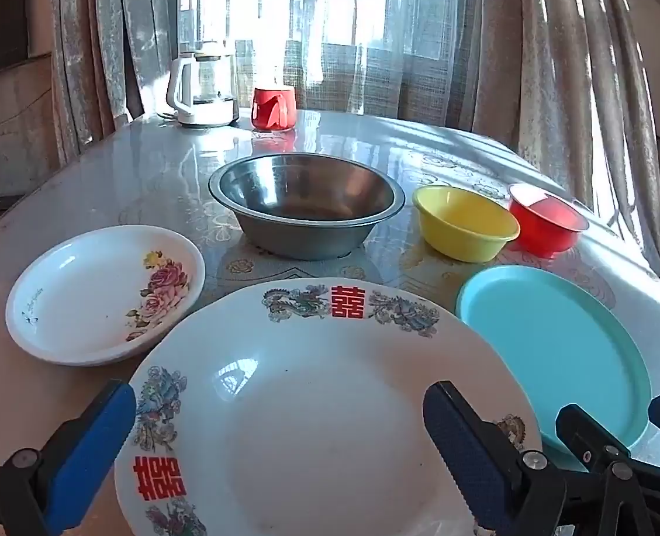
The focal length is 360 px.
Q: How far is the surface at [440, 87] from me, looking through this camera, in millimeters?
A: approximately 1095 mm
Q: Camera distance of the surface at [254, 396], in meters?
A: approximately 0.179 m
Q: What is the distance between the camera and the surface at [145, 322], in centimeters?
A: approximately 21.4 cm
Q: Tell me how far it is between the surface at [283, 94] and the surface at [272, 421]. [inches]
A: approximately 23.9 in
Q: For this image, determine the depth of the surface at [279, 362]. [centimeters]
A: approximately 19.6 cm
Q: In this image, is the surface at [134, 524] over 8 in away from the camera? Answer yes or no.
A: no
